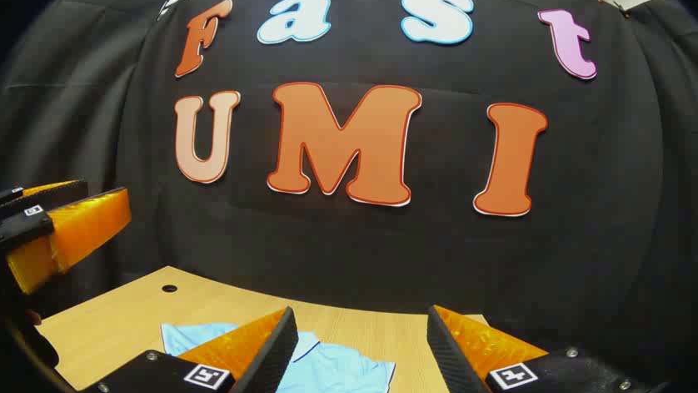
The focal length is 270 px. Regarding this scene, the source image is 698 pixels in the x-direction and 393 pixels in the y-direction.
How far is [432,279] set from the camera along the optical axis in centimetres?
63.3

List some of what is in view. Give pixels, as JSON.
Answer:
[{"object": "table", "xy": [108, 322]}]

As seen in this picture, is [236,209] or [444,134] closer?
[444,134]

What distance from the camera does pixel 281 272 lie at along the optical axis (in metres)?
0.703

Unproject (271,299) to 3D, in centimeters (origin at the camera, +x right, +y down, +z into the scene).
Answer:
(-22.9, 33.7, 70.5)

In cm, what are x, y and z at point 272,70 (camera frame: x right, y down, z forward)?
(-21.3, -39.1, 64.2)

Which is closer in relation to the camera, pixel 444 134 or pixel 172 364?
pixel 172 364

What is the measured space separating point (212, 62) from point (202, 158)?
36.5 centimetres

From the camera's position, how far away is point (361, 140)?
0.601 m

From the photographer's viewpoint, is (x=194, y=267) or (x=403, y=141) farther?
(x=194, y=267)

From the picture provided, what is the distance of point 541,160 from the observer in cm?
52.1

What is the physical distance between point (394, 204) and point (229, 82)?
615 mm

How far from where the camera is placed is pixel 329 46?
607 mm

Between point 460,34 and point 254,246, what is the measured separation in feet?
2.810

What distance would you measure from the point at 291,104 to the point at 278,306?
607mm

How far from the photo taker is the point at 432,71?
560 mm

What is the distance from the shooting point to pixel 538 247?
55.6 cm

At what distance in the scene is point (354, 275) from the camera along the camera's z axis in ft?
2.188
